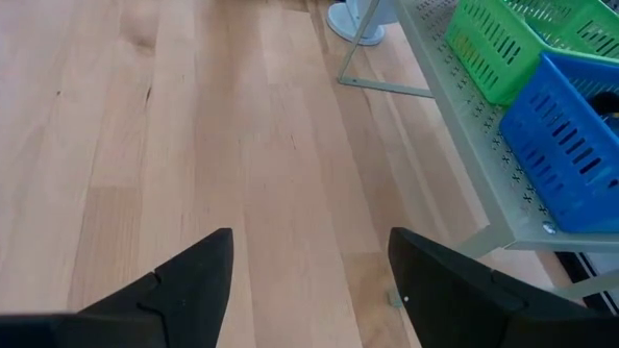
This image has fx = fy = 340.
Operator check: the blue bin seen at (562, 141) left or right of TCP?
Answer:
Hmm, right.
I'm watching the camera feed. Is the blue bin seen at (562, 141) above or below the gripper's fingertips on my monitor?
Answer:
In the image, the blue bin seen at (562, 141) is above the gripper's fingertips.
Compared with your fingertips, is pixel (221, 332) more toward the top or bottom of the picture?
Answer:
Pixel (221, 332) is closer to the bottom edge than the fingertips.
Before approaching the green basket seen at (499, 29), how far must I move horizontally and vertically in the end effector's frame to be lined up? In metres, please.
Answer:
Go 0.151 metres to the right and 0.077 metres up.
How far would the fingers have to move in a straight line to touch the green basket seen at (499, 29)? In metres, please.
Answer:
Approximately 0.248 metres.
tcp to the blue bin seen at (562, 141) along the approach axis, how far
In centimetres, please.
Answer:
10.6 centimetres or so.
